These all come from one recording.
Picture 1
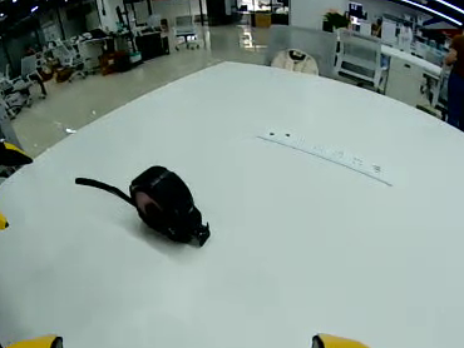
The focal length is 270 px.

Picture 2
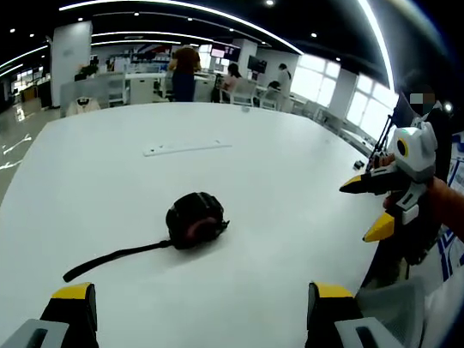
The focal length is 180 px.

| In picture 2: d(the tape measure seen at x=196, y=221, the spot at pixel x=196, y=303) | 0.115 metres |
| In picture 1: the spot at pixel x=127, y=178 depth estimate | 0.441 metres |
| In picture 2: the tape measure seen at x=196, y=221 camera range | 0.233 metres |
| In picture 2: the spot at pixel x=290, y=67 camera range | 5.211 metres |
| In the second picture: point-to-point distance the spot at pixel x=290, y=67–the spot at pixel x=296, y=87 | 0.840 metres |
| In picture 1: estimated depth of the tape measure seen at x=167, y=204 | 0.297 metres |
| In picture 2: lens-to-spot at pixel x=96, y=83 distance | 1.049 metres |
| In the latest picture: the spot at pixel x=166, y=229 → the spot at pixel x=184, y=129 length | 0.457 metres |
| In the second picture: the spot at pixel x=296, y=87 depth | 5.199 metres |
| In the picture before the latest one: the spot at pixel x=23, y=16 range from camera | 3.795 metres |
